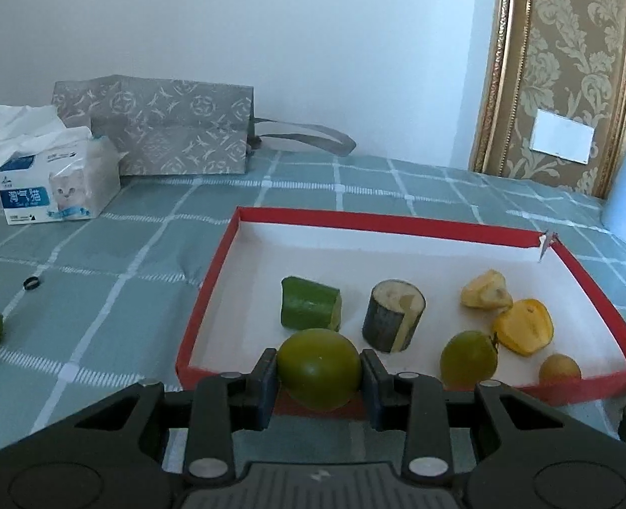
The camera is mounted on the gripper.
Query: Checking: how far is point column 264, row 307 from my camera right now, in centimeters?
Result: Estimated at 26.5 centimeters.
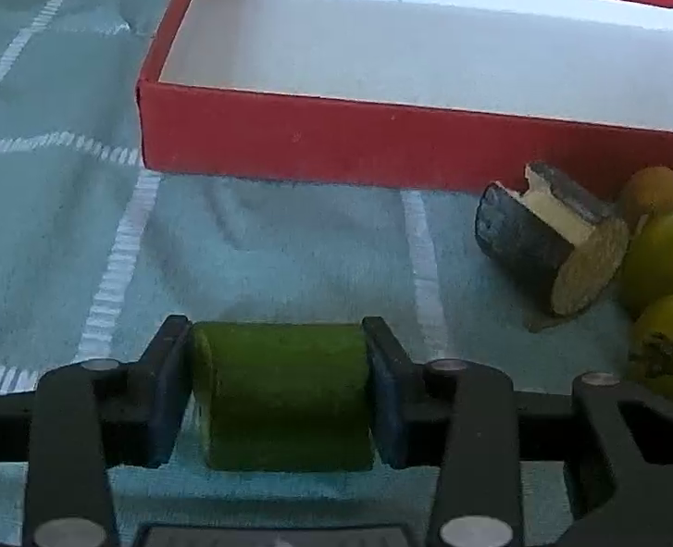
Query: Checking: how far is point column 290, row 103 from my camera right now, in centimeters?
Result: Estimated at 21.4 centimeters.
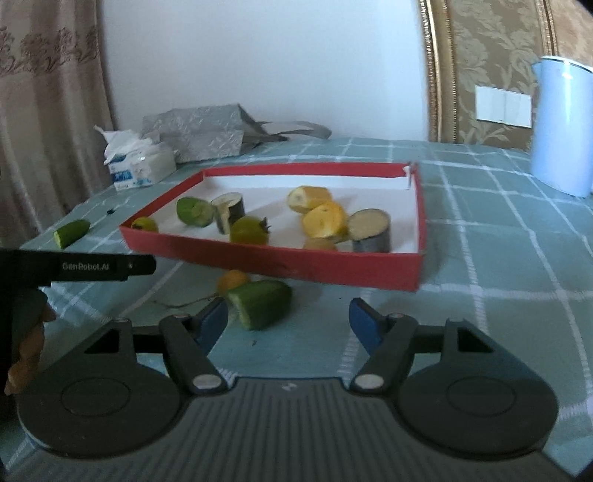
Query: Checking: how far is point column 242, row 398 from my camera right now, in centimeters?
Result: Estimated at 5.1 centimeters.
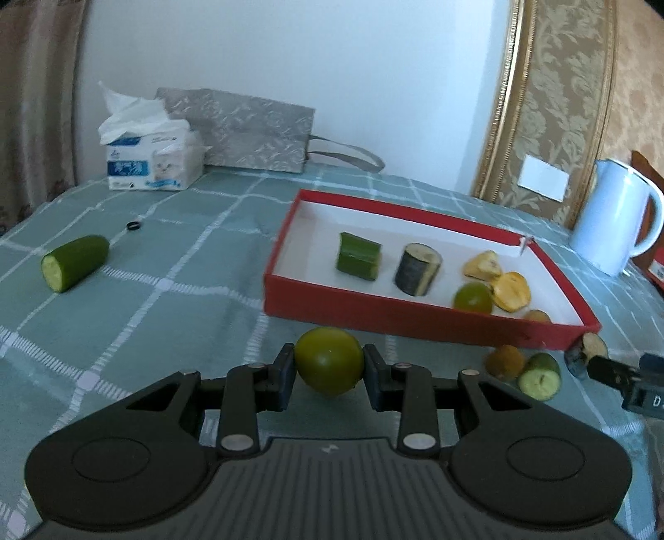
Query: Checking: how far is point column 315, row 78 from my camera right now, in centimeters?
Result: Estimated at 67.7 centimeters.
